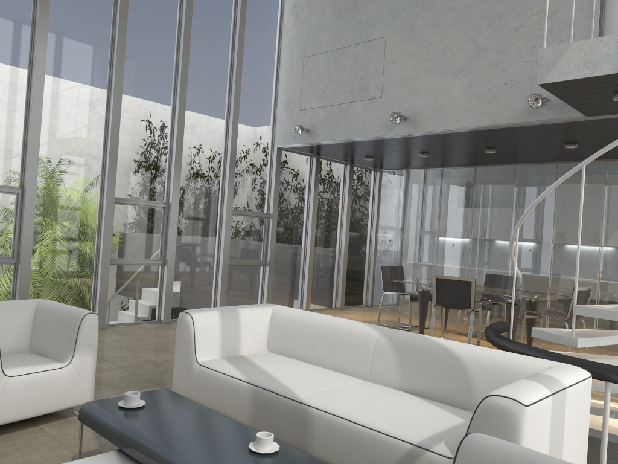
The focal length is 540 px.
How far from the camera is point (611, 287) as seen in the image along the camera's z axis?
299 inches

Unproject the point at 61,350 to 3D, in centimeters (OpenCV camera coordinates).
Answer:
(-163, 78, 354)

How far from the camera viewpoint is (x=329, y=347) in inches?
151

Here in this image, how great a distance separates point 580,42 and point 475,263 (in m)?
5.21

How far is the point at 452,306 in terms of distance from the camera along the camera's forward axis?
6915 millimetres

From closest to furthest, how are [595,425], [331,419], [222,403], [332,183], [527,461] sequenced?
[527,461] < [331,419] < [222,403] < [595,425] < [332,183]

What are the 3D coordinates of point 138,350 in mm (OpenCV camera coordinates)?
(-1780, 1232, 5587)

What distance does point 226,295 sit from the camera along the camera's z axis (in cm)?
791

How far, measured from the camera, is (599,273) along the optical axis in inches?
304

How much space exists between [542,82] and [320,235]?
5508 millimetres

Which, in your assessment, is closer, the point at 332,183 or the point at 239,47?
the point at 239,47

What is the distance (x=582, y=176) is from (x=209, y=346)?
274cm

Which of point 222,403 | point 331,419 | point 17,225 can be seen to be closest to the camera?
point 331,419

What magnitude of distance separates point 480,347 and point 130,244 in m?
5.01

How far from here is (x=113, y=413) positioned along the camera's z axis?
259cm

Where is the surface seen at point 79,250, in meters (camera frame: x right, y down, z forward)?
(-2.76, 0.22, 6.43)

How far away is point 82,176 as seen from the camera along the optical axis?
21.1ft

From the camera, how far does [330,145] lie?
8.12 metres

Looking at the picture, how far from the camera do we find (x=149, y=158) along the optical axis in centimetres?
704

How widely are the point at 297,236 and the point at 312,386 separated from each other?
231 inches

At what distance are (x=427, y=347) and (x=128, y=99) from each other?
518cm

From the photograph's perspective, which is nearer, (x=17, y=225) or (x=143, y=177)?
(x=17, y=225)

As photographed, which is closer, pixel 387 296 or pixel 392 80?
pixel 392 80
